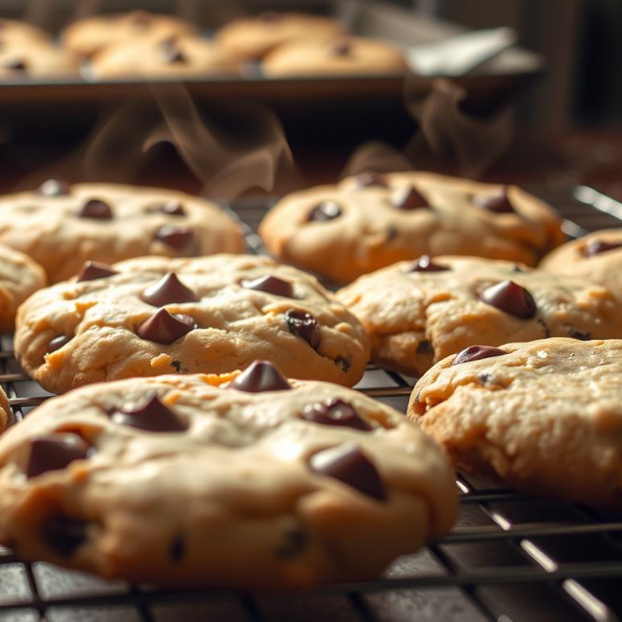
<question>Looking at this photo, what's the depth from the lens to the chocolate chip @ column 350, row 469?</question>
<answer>About 24.2 cm from the camera.</answer>
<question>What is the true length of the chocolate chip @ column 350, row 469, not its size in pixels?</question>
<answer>Estimated 1.2 cm.</answer>
